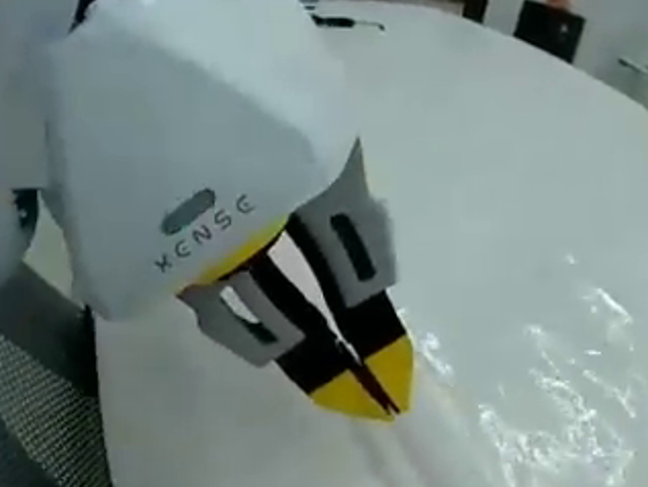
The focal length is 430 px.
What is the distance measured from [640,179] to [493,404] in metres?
0.482

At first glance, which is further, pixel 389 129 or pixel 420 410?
pixel 389 129

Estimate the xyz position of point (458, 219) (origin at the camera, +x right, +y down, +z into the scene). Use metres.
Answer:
(0.111, -0.021, 0.344)

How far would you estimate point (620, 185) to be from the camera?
0.451m

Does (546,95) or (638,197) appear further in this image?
(546,95)

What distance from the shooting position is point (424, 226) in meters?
0.332

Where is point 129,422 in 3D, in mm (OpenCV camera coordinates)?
(-104, 86, 192)

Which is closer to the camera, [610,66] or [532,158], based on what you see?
[532,158]

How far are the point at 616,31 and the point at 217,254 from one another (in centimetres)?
274.8

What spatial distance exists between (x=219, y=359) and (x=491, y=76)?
0.745m

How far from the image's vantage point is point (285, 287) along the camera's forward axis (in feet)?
0.521

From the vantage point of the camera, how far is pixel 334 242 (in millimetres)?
144

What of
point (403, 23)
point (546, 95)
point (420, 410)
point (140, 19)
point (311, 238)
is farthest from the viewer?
point (403, 23)

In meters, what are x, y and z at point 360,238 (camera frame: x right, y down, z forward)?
(0.012, -0.002, 0.145)

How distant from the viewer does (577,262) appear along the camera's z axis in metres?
0.314

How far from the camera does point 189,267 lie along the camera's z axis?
0.250 feet

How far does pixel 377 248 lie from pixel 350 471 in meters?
0.109

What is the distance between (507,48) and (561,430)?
117.1 centimetres

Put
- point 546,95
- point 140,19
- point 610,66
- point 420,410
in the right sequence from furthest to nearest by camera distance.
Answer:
point 610,66 > point 546,95 > point 420,410 > point 140,19

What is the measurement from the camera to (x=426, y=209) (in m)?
0.351

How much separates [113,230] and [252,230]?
2.5 centimetres

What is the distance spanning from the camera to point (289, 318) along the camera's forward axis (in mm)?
156

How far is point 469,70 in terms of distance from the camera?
753 mm
